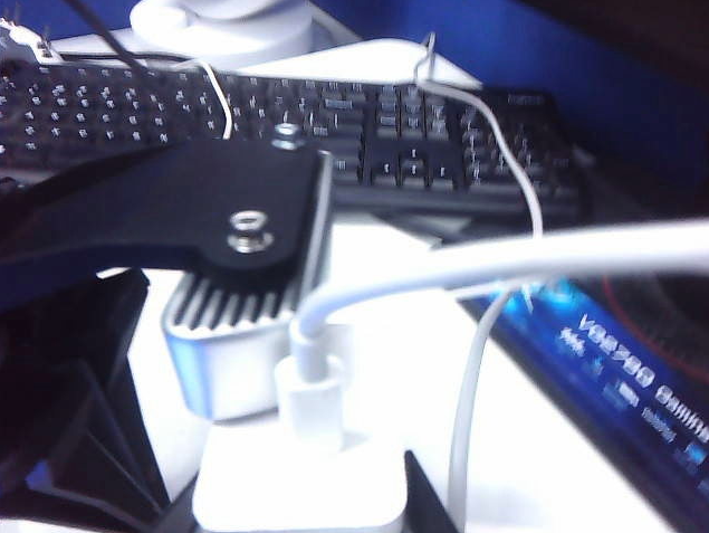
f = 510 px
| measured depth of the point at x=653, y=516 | 0.222 m. |
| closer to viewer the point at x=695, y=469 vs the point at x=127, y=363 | The point at x=127, y=363. |
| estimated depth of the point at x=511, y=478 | 0.233 m. |
